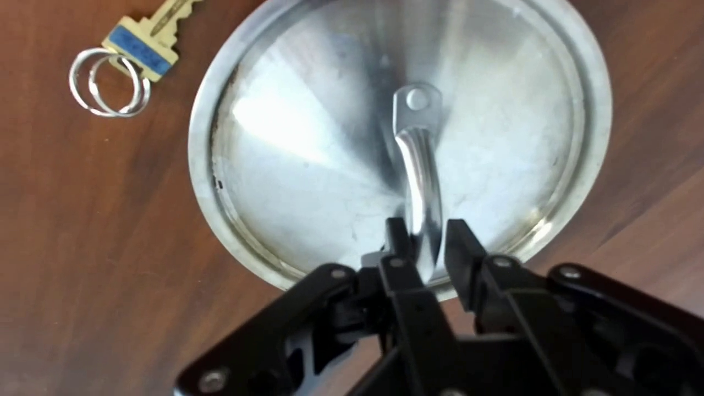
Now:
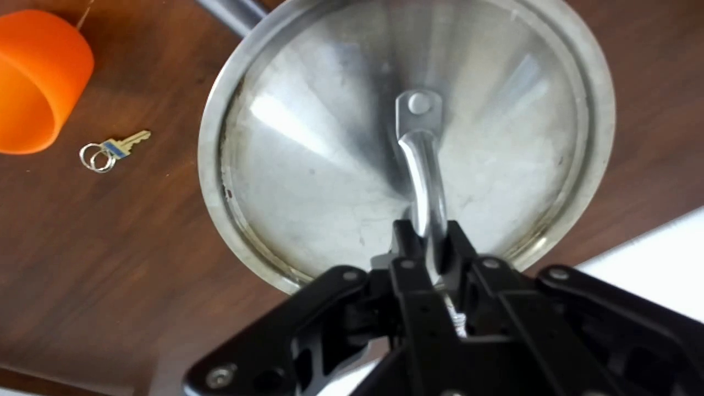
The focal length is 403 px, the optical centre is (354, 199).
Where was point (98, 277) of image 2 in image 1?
[185, 356]
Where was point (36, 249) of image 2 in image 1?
[72, 328]
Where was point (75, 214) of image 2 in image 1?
[112, 244]
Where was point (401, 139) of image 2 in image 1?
moved
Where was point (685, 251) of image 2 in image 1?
out of view
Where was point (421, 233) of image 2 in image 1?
moved
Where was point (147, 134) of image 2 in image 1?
out of view
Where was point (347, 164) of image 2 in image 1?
moved
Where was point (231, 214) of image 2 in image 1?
moved
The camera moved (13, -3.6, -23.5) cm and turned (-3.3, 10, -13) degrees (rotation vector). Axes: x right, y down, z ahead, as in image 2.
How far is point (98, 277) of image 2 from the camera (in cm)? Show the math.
In image 1: (185, 356)
Lens distortion: small
Without the rotation = (185, 356) rotated by (3.3, -10, 13) degrees = (67, 291)
Parallax in x = 67 - 98 = -31 px
Pixels from centre = 67 - 354 = -287 px
Depth = (focal length * move right - pixels from centre * move ahead) / parallax = (403 * 13 - (-287) * (-23.5)) / (-31) = (5239 - 6744.5) / (-31) = -1505.5 / (-31) = 48.6 cm
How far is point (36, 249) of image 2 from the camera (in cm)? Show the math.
In image 1: (72, 328)
Lens distortion: small
Without the rotation = (72, 328) rotated by (3.3, -10, 13) degrees = (-67, 237)
Parallax in x = -67 - 36 = -103 px
Pixels from centre = -67 - 354 = -421 px
Depth = (focal length * move right - pixels from centre * move ahead) / parallax = (403 * 13 - (-421) * (-23.5)) / (-103) = (5239 - 9893.5) / (-103) = -4654.5 / (-103) = 45.2 cm
